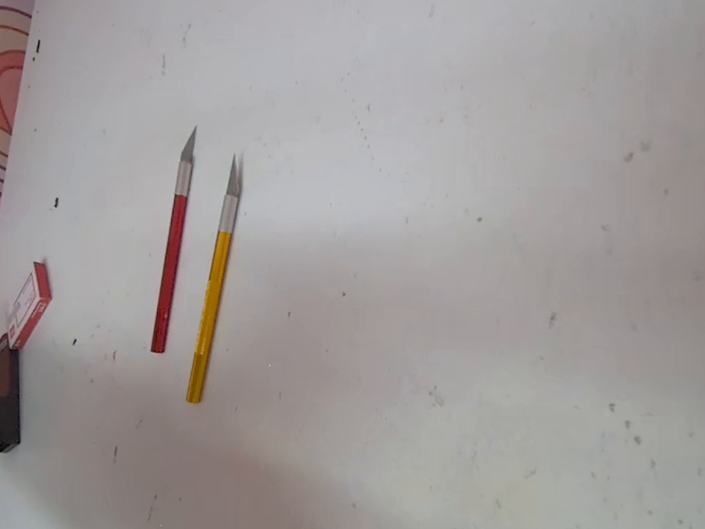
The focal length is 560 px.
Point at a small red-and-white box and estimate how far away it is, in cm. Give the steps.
Location: (29, 305)
Edge pixels: (9, 344), (47, 271)
Apparent span = √((47 − 9)² + (344 − 271)²) = 82 px
Actual span ≈ 7.5 cm
Distance = focal length × actual span / apparent span = 560 × 7.5 / 82 = 51.2 cm
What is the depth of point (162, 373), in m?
0.360
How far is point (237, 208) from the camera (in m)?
0.332
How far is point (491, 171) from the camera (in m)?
0.224
